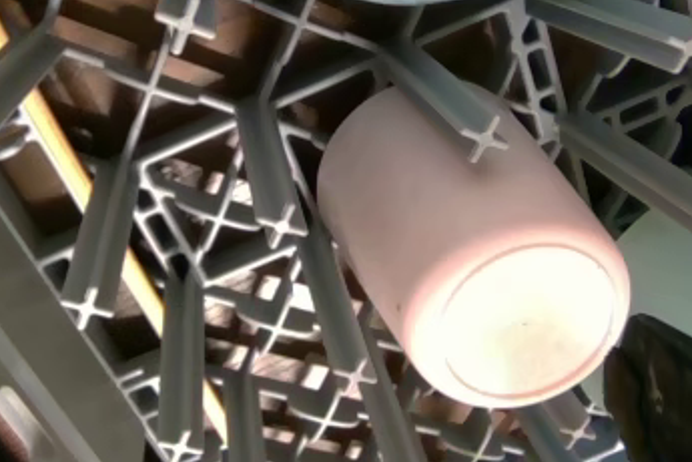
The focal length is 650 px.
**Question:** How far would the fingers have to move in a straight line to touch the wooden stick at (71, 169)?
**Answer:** 15.2 cm.

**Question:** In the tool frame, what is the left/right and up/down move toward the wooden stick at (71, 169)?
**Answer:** 7.4 cm left, 3.3 cm down.

